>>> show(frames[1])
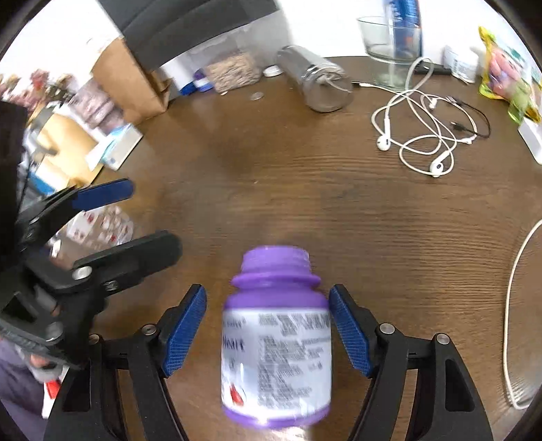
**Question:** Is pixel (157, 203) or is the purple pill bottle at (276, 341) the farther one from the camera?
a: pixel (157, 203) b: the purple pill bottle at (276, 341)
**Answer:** a

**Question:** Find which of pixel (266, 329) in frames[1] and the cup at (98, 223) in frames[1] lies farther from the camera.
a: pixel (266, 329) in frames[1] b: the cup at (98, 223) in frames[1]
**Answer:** b

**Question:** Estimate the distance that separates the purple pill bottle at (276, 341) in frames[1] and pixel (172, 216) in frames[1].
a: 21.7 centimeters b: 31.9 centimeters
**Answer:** a

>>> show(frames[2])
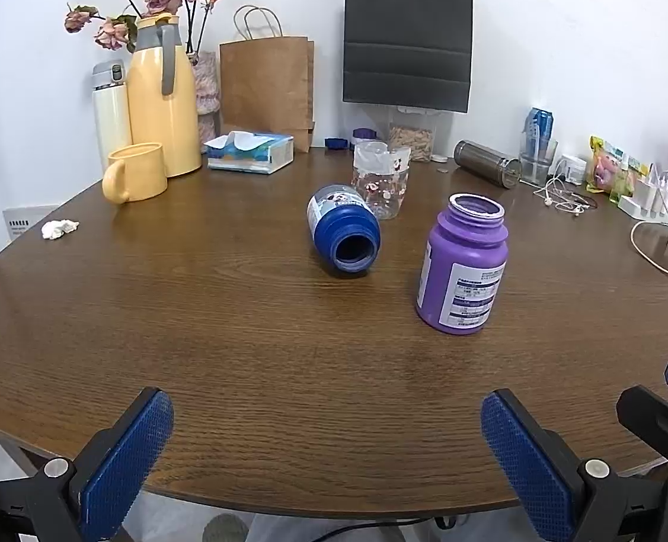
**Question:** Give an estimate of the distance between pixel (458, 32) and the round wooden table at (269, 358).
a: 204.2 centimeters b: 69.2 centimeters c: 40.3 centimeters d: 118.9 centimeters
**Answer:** b

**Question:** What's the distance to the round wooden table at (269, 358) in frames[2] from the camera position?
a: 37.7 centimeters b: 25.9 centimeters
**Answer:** b

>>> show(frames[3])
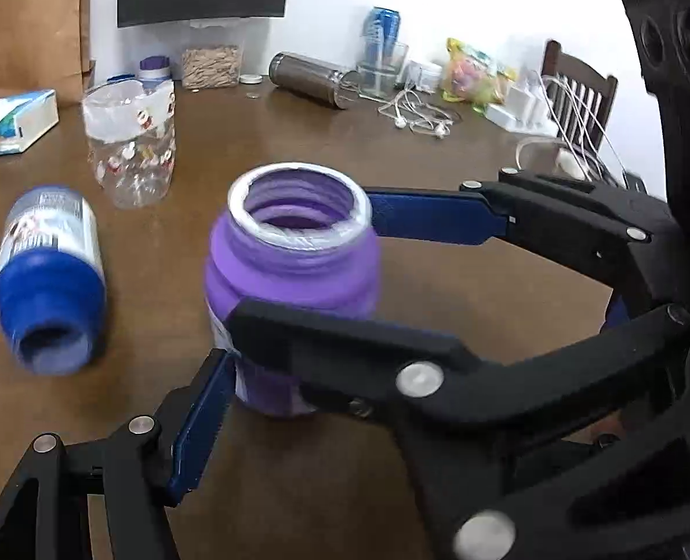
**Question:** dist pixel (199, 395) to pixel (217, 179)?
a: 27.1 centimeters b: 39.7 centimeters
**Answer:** a

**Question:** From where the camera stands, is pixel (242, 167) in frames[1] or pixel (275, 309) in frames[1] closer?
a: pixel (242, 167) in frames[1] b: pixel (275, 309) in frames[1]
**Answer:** b

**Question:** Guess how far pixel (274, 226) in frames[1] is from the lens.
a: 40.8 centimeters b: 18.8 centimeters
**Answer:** b

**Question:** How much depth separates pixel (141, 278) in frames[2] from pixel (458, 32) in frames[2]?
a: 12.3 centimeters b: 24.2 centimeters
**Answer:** b

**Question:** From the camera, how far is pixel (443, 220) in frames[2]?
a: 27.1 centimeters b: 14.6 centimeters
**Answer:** a

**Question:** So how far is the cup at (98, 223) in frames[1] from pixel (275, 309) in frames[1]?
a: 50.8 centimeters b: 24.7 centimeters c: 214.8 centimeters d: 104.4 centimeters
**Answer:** b

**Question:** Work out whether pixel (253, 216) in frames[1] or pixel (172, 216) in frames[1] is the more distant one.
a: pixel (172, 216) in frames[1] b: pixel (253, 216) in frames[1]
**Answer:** a

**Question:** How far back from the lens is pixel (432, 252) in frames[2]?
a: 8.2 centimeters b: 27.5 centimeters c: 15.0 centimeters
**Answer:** b

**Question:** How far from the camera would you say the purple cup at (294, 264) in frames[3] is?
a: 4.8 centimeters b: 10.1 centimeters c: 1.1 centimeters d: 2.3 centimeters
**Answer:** b

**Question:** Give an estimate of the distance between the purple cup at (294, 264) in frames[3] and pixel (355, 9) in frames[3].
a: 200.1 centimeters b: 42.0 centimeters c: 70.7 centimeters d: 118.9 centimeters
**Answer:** c

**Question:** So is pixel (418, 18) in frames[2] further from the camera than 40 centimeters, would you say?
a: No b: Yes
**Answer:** b

